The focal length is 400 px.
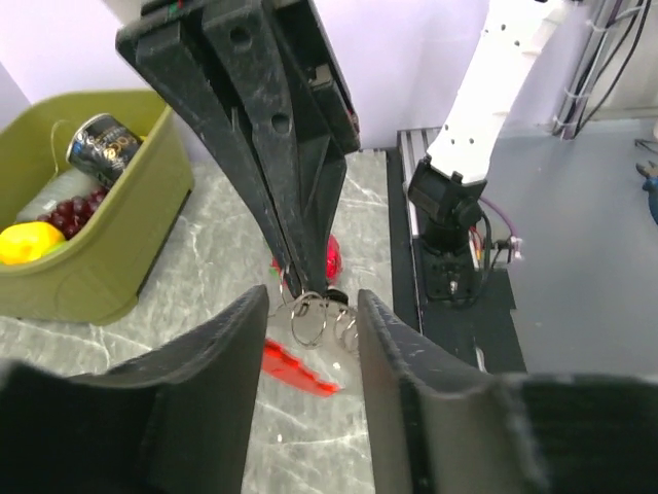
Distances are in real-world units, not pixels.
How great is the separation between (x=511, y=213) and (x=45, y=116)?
2.622 feet

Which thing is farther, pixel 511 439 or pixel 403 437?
pixel 403 437

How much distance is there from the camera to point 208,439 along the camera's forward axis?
0.08 m

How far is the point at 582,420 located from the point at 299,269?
5.86 inches

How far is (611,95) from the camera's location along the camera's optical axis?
0.75 m

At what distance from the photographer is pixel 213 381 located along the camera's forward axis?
8.4cm

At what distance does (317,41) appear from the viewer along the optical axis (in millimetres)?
171

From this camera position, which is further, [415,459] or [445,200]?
[445,200]

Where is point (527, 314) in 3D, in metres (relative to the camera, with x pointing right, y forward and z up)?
(0.256, 0.512, -0.083)

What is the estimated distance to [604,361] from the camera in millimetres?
463

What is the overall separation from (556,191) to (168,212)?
24.86 inches

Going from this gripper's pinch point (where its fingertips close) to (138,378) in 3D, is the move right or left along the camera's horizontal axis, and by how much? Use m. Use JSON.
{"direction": "left", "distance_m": 0.026}

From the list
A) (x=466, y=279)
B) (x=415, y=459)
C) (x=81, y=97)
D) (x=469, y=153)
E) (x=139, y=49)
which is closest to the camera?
(x=415, y=459)

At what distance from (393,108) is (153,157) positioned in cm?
43.3

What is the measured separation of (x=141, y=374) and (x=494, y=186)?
0.68 m

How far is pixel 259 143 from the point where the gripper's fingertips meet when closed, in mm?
65

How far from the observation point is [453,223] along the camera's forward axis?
507mm

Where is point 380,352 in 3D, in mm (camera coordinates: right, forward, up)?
(12, 92, -24)

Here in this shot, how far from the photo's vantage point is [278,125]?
159mm

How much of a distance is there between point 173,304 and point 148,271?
0.09 meters

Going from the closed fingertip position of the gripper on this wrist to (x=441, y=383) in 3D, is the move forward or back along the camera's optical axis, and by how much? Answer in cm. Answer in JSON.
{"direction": "back", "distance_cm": 8.3}

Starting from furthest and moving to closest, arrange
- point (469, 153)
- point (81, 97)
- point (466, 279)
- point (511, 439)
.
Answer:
point (81, 97) > point (466, 279) > point (469, 153) > point (511, 439)

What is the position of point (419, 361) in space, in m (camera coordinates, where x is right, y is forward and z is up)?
(0.019, 0.082, -0.023)

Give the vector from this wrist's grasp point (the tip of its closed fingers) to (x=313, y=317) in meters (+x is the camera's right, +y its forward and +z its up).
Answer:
(-0.001, 0.030, -0.012)

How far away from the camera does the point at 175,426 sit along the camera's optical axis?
0.07 m

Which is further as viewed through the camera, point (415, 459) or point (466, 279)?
point (466, 279)

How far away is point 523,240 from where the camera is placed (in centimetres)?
58.8
